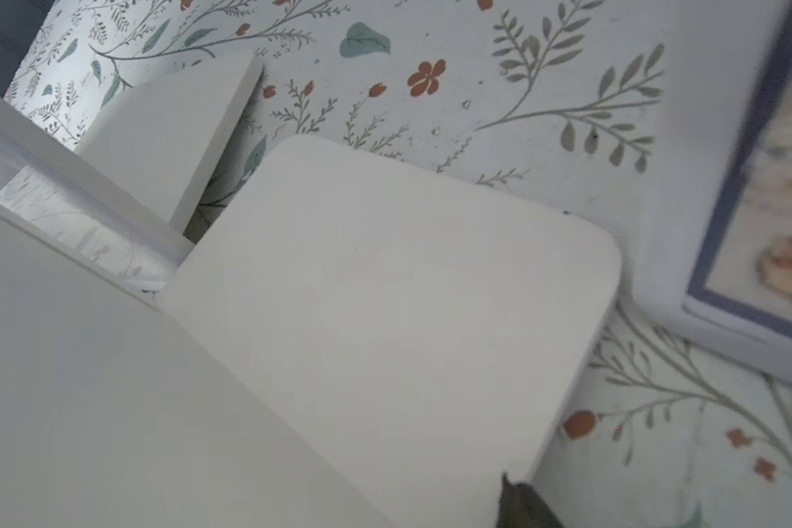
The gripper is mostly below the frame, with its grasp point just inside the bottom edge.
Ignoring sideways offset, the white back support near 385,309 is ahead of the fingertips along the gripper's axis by 7.2 cm.
